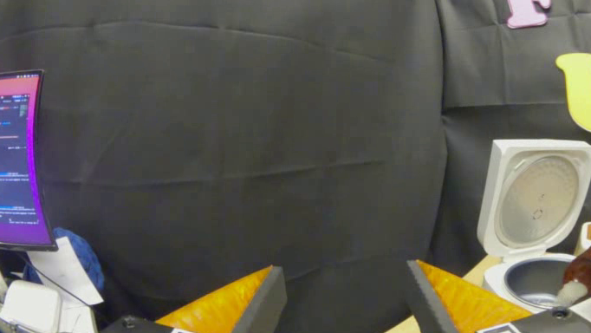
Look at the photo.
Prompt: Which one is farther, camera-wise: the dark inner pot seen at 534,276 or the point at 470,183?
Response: The point at 470,183.

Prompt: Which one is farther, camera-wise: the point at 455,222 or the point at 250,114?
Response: The point at 455,222.

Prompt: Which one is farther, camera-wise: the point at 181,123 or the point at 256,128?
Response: The point at 256,128.

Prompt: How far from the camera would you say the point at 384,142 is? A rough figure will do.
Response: 960 mm.

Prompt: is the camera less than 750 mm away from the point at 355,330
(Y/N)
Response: N.

